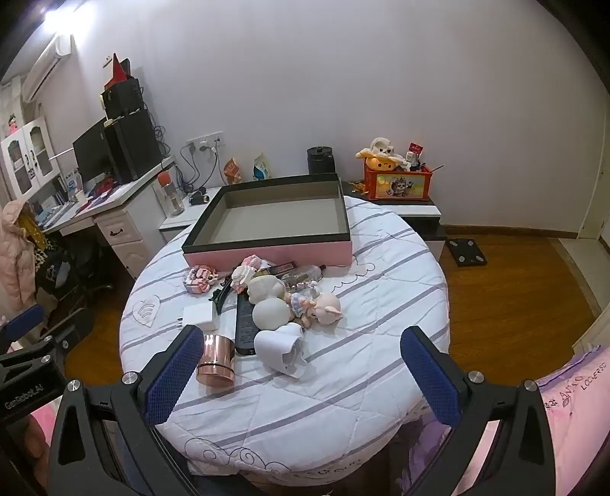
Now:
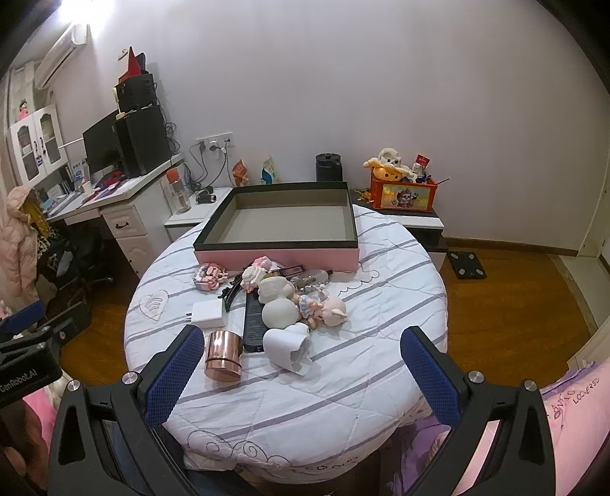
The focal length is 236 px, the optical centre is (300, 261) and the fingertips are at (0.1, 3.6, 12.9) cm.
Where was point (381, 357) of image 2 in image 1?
[381, 355]
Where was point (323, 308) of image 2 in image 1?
[316, 306]
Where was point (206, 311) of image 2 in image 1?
[197, 315]
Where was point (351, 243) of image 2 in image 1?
[343, 235]
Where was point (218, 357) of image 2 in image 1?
[209, 363]
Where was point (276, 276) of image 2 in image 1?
[266, 274]
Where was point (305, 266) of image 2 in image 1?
[297, 262]
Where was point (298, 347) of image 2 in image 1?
[289, 349]
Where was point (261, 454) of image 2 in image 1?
[259, 461]
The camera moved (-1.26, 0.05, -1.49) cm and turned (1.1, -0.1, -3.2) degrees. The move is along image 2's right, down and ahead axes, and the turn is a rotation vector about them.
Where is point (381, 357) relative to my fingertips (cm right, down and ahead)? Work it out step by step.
Match in image 1: (381, 355)
Lens distortion: too large to triangulate
Depth by eye: about 26.5 cm
Right of the camera: about 10.2 cm
Down from the camera: about 12.0 cm
Offset = (right, down, depth) - fingertips = (10.2, 12.0, 26.5) - (0.1, 3.6, 12.9) = (10.1, 8.4, 13.6) cm
Between the fingers? no
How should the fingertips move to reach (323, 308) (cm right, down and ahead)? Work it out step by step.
Match in image 1: (316, 306)
Lens distortion: small
With the camera's turn undone = (316, 306) rotated by (-1.1, 0.1, 3.2) degrees = (314, 312)
Parallax in x = 314 - 323 = -9 px, too small to triangulate
Depth by eye: about 29.6 cm
Right of the camera = (x - centre x) * depth / focal length = (323 - 300) * 29.6 / 236 = 2.9 cm
Down from the camera = (y - centre y) * depth / focal length = (308 - 261) * 29.6 / 236 = 5.9 cm
Offset = (right, down, depth) - fingertips = (2.9, 5.9, 29.6) - (0.1, 3.6, 12.9) = (2.8, 2.3, 16.7) cm
Between the fingers? no
